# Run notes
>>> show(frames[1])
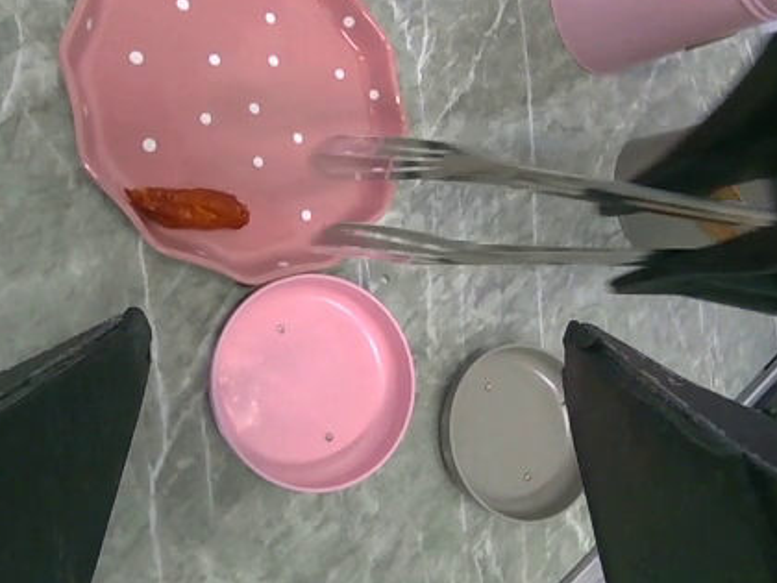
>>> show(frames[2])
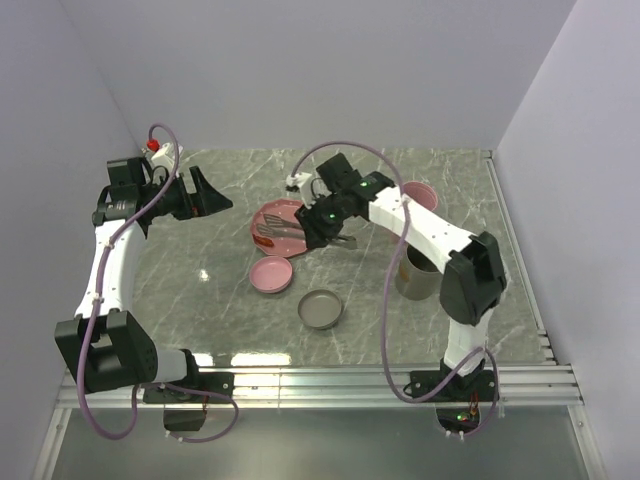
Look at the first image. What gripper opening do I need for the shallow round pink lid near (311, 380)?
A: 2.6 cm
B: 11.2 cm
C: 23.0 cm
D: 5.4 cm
B
